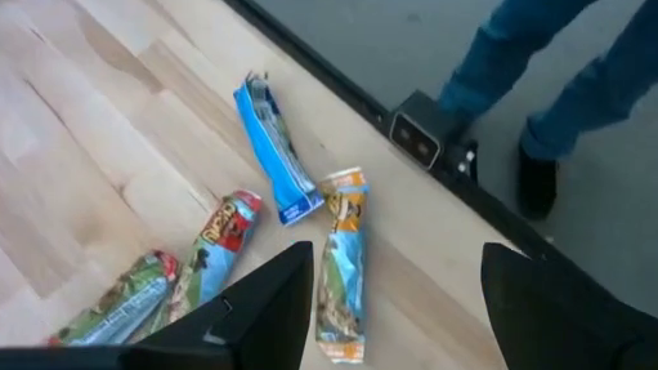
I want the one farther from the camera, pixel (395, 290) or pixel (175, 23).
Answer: pixel (175, 23)
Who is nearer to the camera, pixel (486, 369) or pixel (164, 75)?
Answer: pixel (486, 369)
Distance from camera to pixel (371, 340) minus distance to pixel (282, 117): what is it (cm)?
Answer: -6.6
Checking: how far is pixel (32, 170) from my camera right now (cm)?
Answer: 35.8
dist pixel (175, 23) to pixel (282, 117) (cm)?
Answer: 14.7
